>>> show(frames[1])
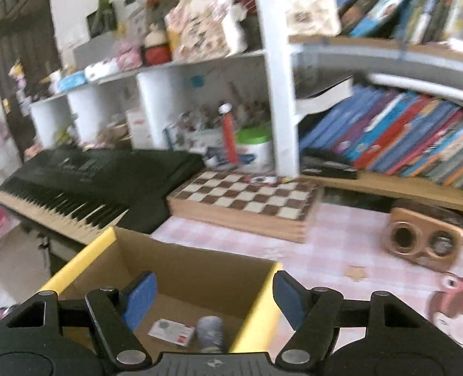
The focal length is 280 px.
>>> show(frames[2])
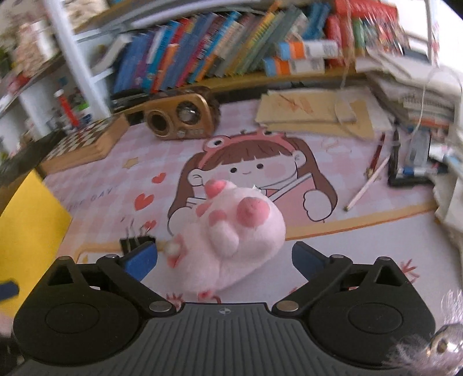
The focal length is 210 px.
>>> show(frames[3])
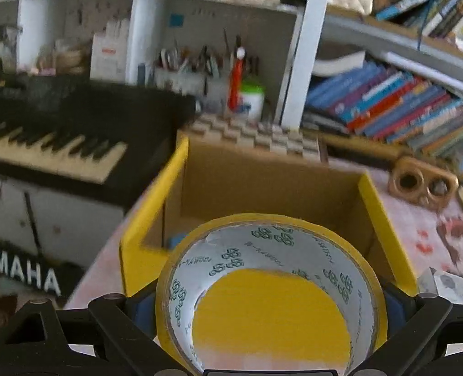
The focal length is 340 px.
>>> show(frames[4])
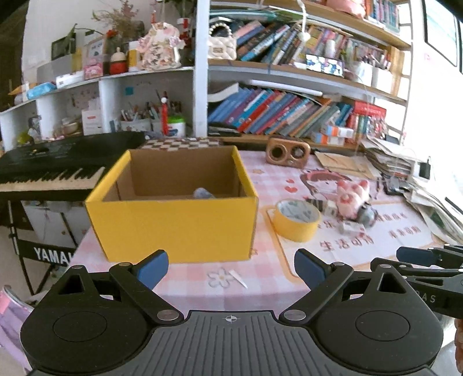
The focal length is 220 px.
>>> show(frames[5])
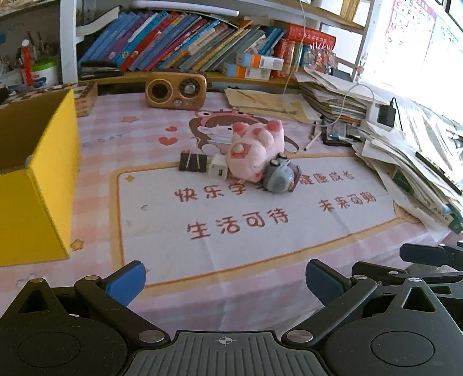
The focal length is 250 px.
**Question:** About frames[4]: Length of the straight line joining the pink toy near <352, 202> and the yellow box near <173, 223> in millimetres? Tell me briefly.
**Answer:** Close to 362 mm.

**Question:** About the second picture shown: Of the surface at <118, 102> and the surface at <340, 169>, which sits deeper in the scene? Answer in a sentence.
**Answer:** The surface at <118, 102> is the more distant one.

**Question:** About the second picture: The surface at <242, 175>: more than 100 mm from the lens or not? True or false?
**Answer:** true

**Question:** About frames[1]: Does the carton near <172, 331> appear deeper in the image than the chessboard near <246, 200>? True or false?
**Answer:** false

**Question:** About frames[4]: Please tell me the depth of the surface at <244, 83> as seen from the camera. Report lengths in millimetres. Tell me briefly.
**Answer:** 764 mm from the camera.

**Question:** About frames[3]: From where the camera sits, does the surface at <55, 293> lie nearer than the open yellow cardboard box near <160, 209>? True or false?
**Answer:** false

